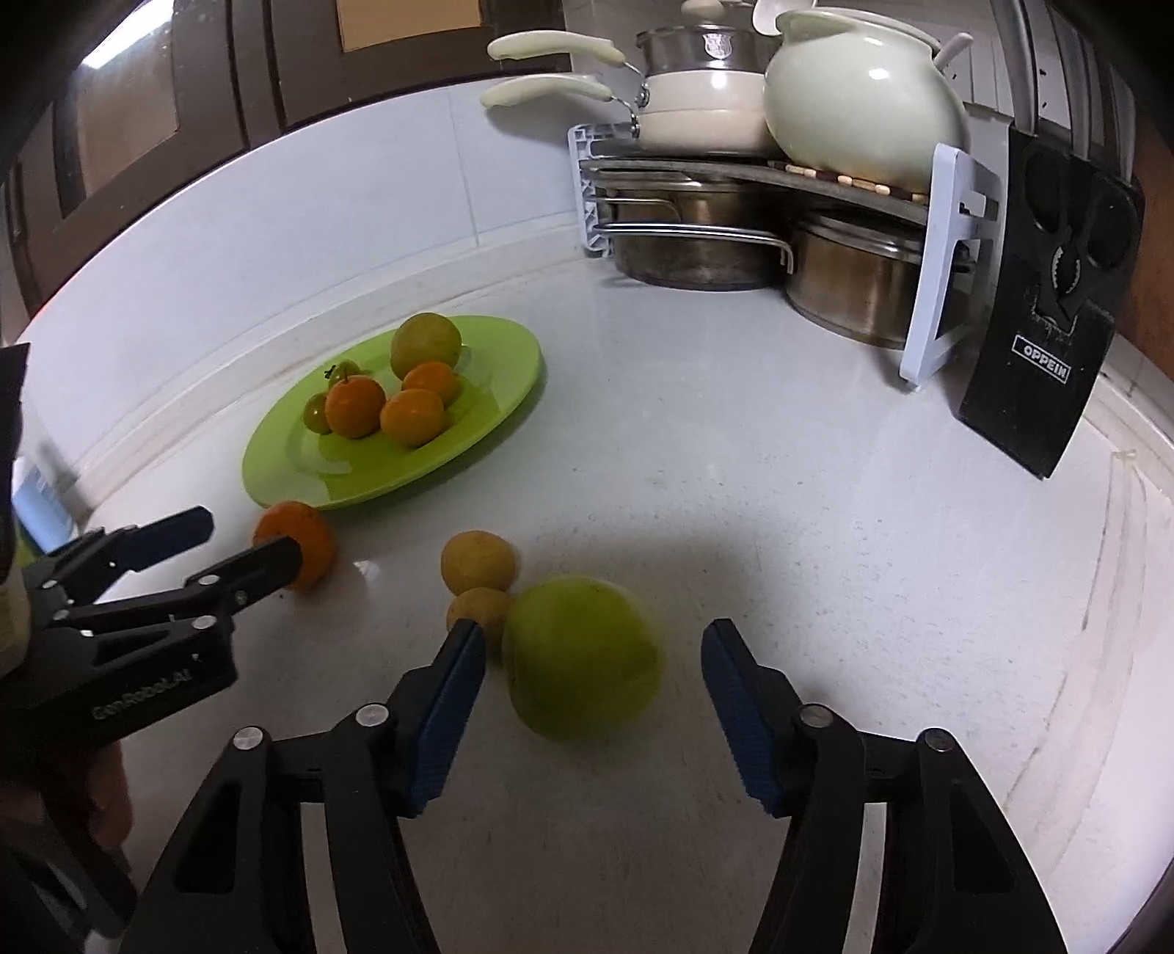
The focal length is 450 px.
**Direction in the image for moving the green apple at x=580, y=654 to the green plate at x=291, y=461? Answer up or down.**
Up

**Pretend the robot grabs the green plate at x=291, y=461 and brings it to the green apple. Does the gripper carry it left or right in the frame?**
Right

**Relative to the orange at x=291, y=518, is the green apple on the left or the right in the image?**
Right

**Thinking about the orange at x=291, y=518, would the green apple need to go farther away from the camera or closer to the camera to end up in the same spot?**
Farther

**Is the green apple under 20 mm wide? Return a boolean.**
False

**depth check: moving the green apple to the green plate at x=291, y=461, does it go closer to the camera or farther from it?**
Farther

